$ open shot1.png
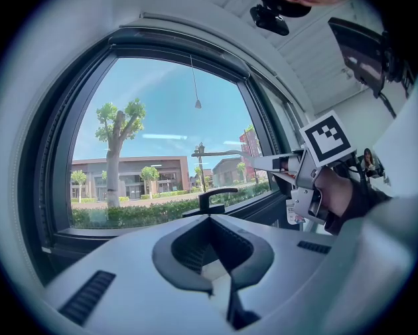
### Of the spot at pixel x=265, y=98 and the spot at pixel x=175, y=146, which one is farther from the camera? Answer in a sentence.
The spot at pixel x=265, y=98 is more distant.

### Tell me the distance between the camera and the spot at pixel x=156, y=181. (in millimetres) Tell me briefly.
Somewhere near 283 millimeters.

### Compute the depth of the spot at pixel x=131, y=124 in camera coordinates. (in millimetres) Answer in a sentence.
That's 280 millimeters.

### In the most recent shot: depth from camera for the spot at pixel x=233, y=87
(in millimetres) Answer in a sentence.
Its depth is about 575 millimeters.

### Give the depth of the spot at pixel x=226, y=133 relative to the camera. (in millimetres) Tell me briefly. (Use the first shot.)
Somewhere near 446 millimeters.

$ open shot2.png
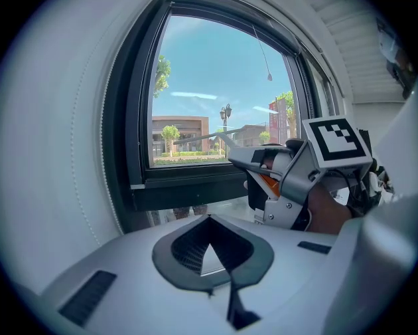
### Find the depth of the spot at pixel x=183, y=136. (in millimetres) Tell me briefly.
315 millimeters.

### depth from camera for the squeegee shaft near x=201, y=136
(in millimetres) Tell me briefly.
338 millimeters, roughly.

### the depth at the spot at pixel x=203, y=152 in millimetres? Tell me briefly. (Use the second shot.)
Around 342 millimeters.

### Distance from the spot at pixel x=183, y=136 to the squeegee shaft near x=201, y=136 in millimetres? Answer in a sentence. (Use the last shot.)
It comes to 66 millimeters.

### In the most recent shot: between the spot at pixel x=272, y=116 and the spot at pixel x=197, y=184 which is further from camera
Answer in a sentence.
I'd go with the spot at pixel x=272, y=116.

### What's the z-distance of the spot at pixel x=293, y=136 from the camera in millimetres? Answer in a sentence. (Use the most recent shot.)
Its depth is about 480 millimeters.

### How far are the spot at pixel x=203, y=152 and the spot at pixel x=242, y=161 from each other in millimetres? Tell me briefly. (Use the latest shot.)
Approximately 213 millimeters.

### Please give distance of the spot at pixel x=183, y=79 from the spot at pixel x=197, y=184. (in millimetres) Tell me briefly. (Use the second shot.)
Roughly 371 millimeters in a straight line.

